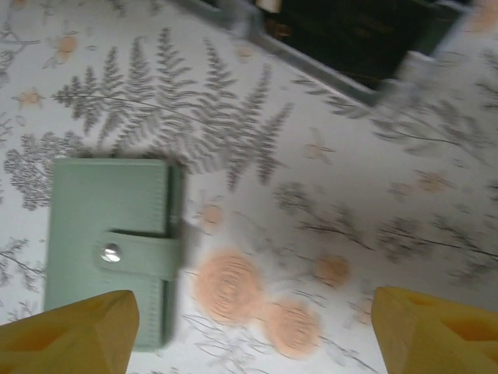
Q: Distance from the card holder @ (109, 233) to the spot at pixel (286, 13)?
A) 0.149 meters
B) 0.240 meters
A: A) 0.149 meters
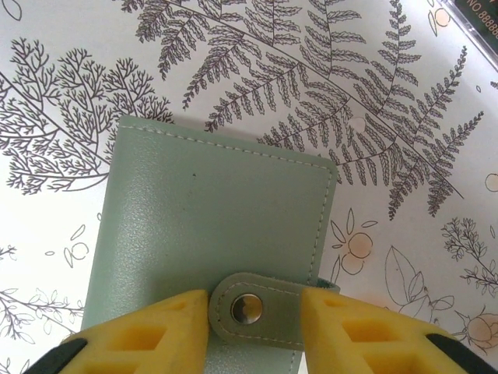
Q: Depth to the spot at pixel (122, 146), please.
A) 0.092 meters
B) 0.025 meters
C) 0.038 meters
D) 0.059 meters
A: A) 0.092 meters
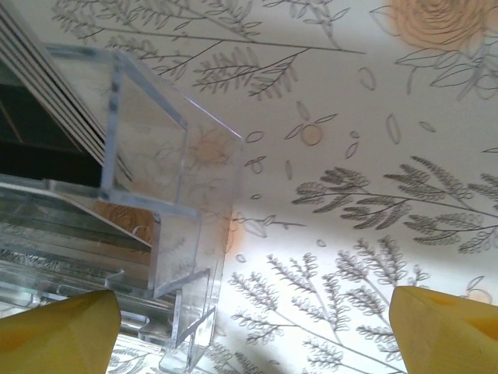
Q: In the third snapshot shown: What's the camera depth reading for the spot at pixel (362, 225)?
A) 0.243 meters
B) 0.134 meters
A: B) 0.134 meters
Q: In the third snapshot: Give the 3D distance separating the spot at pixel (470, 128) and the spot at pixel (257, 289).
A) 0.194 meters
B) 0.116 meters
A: B) 0.116 meters
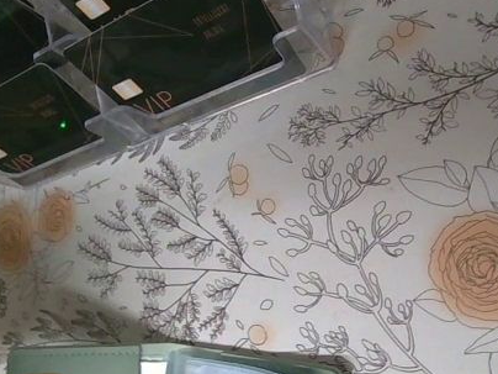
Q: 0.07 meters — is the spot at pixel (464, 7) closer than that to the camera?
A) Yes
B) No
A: B) No
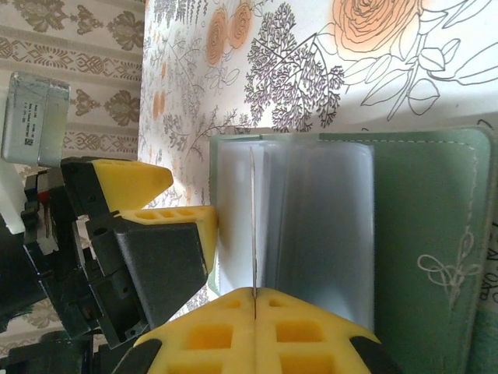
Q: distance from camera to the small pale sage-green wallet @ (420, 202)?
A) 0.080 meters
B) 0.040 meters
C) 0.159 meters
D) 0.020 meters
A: A) 0.080 meters
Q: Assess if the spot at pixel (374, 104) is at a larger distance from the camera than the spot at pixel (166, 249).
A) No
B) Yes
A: A) No
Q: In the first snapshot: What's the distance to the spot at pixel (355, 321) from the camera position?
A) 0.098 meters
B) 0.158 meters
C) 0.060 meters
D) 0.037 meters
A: B) 0.158 meters
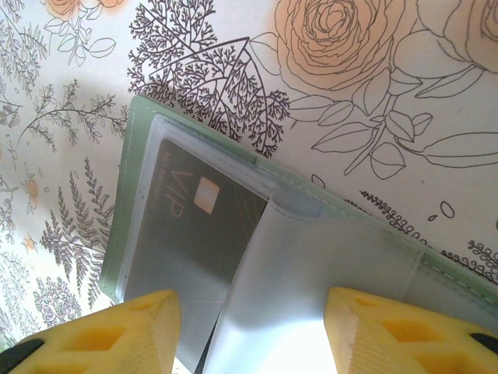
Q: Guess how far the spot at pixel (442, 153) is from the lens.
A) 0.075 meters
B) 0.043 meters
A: A) 0.075 meters
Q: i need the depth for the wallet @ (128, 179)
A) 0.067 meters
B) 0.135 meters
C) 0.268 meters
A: B) 0.135 meters
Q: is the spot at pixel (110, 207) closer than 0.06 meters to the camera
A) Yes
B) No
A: B) No
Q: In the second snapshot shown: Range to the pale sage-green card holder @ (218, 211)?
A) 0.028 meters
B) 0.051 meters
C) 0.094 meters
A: C) 0.094 meters
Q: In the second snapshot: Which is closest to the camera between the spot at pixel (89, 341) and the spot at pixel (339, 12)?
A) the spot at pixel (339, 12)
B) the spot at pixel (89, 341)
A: B) the spot at pixel (89, 341)
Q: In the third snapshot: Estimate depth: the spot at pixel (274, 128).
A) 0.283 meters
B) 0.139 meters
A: B) 0.139 meters
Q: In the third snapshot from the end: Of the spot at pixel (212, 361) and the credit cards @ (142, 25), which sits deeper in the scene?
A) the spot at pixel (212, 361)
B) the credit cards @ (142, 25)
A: A) the spot at pixel (212, 361)
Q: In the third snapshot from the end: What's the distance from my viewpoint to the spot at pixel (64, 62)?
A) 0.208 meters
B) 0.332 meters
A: A) 0.208 meters
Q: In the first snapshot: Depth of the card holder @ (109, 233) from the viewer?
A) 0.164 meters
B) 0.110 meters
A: A) 0.164 meters
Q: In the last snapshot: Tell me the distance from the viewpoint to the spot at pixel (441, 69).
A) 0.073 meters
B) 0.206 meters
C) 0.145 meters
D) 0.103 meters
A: A) 0.073 meters
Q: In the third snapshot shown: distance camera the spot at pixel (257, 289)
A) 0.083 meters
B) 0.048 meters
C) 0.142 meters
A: C) 0.142 meters
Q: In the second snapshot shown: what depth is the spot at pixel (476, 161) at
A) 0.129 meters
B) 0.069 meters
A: A) 0.129 meters
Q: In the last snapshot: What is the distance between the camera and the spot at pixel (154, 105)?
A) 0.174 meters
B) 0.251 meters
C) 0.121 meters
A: C) 0.121 meters
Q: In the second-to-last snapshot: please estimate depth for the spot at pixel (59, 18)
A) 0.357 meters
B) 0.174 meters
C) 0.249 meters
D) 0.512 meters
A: D) 0.512 meters
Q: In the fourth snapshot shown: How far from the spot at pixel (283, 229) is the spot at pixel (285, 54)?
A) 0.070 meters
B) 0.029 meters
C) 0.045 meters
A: A) 0.070 meters
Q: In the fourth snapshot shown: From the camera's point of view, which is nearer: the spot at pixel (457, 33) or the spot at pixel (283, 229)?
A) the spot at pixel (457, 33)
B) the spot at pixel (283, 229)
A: A) the spot at pixel (457, 33)
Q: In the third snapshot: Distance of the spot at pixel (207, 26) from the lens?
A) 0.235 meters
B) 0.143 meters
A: B) 0.143 meters
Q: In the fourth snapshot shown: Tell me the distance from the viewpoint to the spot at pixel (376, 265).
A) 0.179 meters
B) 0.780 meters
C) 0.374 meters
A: A) 0.179 meters
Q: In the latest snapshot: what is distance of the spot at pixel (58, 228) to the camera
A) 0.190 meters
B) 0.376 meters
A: A) 0.190 meters
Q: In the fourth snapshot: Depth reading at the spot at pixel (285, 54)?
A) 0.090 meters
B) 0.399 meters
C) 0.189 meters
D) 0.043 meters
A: C) 0.189 meters
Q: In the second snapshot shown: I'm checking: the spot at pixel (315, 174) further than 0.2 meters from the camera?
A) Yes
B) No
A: B) No
